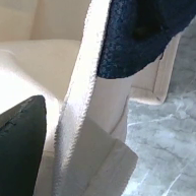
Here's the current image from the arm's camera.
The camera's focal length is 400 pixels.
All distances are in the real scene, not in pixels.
The straight-line distance between the spot at pixel (88, 0) and the spot at pixel (162, 166) is 156 mm.
The distance between the lens and the spot at pixel (62, 133) is 129 mm.
In terms of distance to the camera, between the spot at pixel (130, 158) and the spot at pixel (192, 81) the larger belongs to the spot at pixel (192, 81).
From the lens, the spot at pixel (88, 0) is about 347 mm away.
